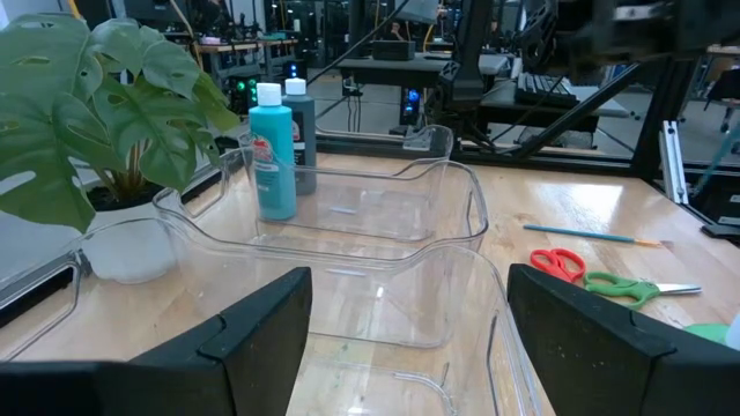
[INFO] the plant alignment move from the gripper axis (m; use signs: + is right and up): (-0.180, +0.024)
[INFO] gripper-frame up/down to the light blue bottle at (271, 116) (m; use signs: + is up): +0.013
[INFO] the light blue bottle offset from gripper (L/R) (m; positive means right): -0.126
